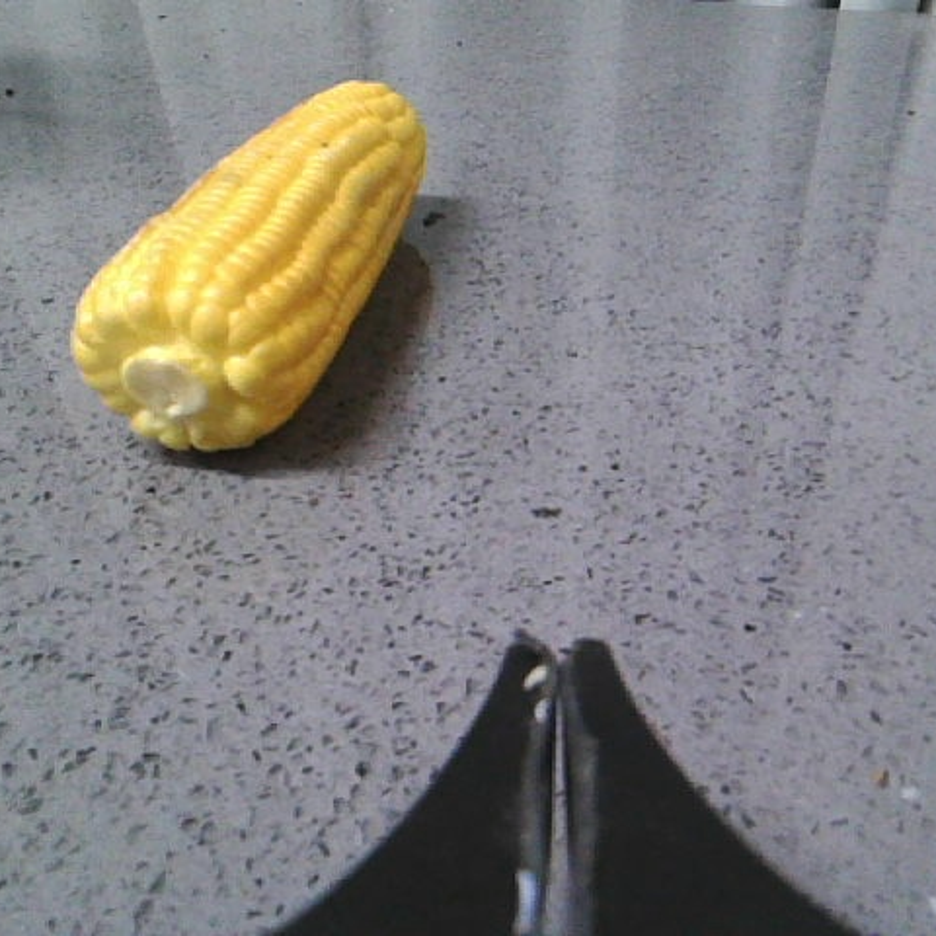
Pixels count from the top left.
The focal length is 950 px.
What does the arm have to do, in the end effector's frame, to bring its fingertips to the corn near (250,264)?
6.3 centimeters to the left; 3.7 centimeters up; 10.2 centimeters forward
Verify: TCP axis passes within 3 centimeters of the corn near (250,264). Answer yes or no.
no
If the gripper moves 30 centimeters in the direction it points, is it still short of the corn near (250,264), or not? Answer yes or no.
no
